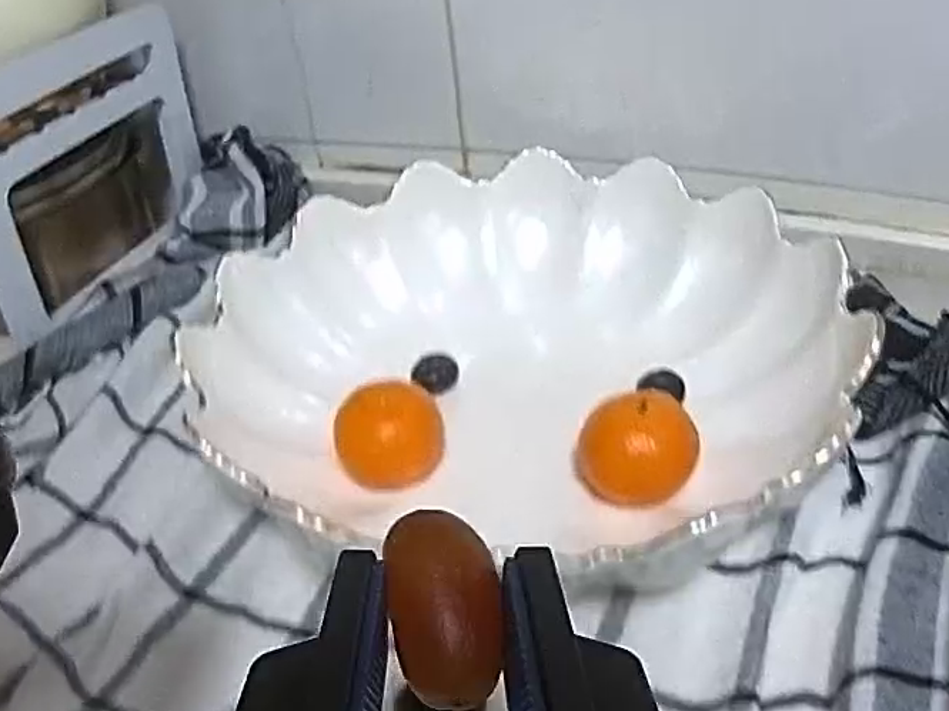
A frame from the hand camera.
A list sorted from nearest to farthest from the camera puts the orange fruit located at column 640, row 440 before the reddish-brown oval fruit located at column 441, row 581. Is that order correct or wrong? wrong
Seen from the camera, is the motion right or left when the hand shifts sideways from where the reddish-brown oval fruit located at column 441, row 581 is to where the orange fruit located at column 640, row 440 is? right
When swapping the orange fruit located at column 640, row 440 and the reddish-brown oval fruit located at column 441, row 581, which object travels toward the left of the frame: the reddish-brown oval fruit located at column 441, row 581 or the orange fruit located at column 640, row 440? the orange fruit
